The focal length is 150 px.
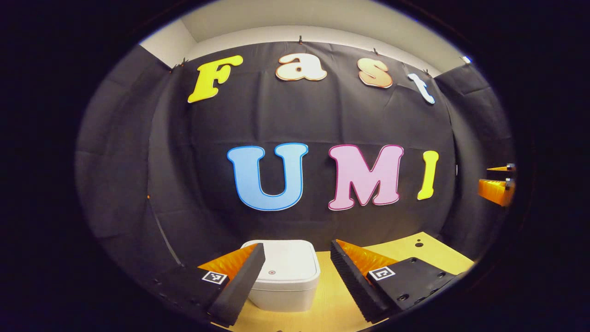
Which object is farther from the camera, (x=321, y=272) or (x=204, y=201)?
(x=204, y=201)

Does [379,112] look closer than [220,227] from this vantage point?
Yes

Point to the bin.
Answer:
(286,276)

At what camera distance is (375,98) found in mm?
543

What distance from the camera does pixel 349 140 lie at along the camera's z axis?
55.9cm

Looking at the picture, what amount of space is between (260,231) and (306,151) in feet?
1.53

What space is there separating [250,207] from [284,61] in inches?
31.31

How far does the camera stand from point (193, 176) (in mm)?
585

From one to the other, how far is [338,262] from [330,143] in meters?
0.51

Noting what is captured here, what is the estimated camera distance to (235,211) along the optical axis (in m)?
0.61

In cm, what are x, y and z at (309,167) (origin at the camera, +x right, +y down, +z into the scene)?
(5.6, -0.5, 57.4)

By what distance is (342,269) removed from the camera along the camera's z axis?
93mm

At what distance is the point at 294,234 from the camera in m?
0.63

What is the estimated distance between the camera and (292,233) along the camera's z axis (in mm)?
631

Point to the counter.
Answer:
[331, 304]

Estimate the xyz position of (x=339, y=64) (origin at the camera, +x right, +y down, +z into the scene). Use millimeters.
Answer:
(218, -582, 530)

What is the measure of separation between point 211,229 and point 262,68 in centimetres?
96.3

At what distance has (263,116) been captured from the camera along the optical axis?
552 mm
